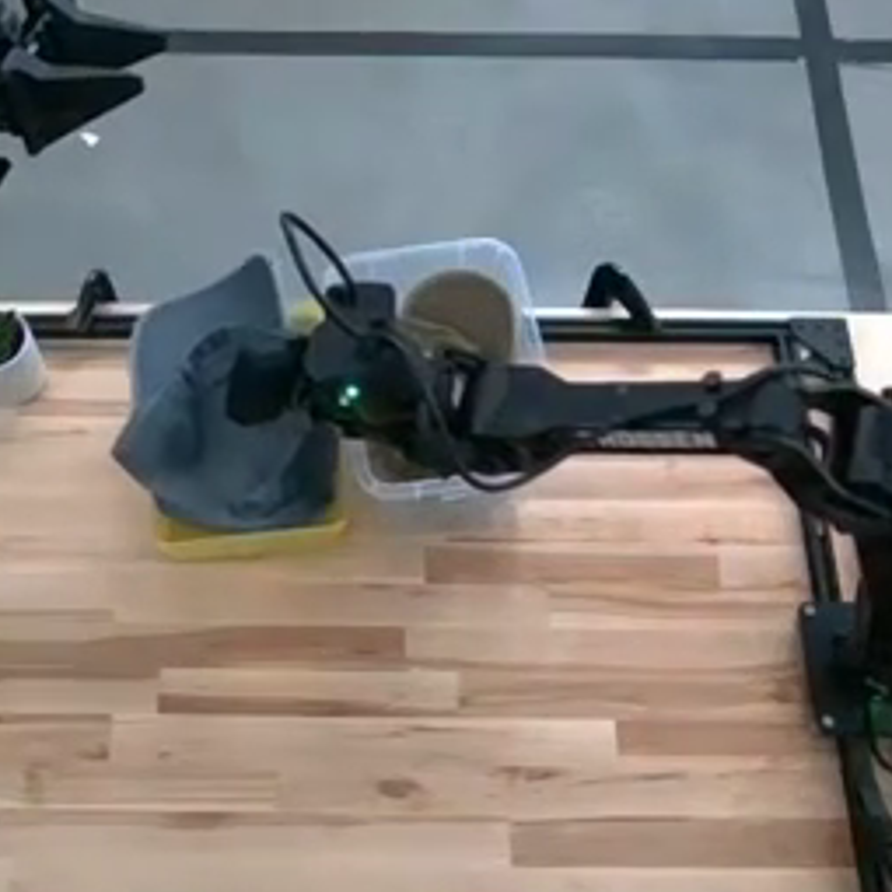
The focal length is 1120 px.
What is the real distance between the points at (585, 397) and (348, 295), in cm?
20.1
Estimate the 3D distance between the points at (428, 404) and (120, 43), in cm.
30.6
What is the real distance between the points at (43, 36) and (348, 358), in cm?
27.9
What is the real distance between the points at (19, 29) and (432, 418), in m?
0.362
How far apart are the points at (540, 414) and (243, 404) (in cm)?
22.5
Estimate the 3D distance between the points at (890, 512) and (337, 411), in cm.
39.3
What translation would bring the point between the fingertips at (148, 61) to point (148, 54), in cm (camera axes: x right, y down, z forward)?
-0.3, -1.1, 1.7
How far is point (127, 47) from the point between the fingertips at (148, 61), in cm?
2.7
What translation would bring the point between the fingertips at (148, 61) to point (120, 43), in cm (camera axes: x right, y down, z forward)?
-2.0, -1.7, 1.6
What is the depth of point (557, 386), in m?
0.770
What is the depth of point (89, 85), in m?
0.654
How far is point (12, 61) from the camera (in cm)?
63.6
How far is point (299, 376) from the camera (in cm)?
86.9
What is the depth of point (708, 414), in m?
0.716
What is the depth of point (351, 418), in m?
0.850
